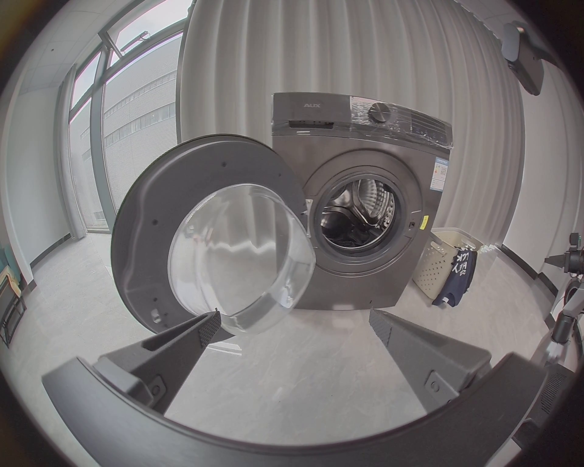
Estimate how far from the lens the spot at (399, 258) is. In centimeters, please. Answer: 54.2 centimeters.
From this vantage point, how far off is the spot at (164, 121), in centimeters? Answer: 83.8 centimeters.
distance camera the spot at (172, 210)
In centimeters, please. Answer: 18.1 centimeters.
